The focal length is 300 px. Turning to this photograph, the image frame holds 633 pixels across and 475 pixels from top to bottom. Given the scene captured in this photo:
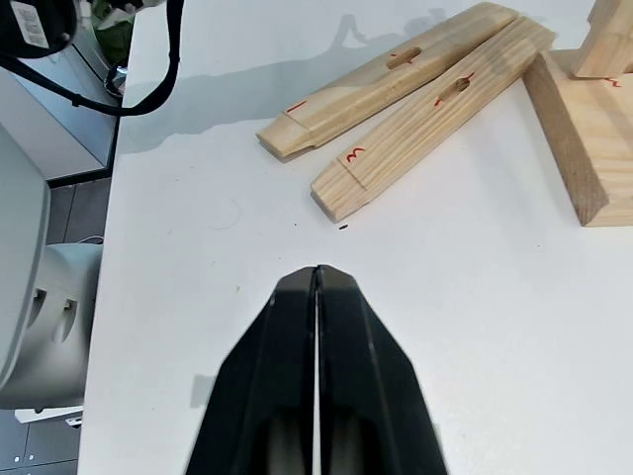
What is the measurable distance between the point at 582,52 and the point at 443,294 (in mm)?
195

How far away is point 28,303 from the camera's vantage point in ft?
0.497

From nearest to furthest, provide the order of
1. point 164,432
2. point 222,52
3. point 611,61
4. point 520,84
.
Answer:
point 164,432
point 611,61
point 520,84
point 222,52

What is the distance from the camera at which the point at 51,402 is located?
192mm

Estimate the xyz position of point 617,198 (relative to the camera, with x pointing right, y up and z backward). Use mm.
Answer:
(172, 32, -170)

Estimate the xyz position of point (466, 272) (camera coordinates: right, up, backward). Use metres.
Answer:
(0.092, -0.011, -0.185)

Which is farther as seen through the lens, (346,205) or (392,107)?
(392,107)

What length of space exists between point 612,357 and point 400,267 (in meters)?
0.119

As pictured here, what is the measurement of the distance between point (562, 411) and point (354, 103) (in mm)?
230

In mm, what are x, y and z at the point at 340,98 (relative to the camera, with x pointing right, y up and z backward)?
(19, 120, -231)

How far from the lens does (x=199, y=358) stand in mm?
179

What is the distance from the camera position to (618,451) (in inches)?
5.51

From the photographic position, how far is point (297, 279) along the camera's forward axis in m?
0.085

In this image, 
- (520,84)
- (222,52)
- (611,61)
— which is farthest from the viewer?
(222,52)

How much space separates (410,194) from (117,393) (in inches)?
8.81

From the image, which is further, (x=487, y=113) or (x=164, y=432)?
(x=487, y=113)

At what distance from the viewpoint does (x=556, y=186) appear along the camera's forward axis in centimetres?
20.5

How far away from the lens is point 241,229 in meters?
0.214

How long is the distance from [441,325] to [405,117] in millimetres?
146

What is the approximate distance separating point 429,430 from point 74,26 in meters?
0.238

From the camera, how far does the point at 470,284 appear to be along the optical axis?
0.595 feet

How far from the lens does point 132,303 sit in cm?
19.8

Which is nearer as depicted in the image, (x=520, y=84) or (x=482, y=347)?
(x=482, y=347)
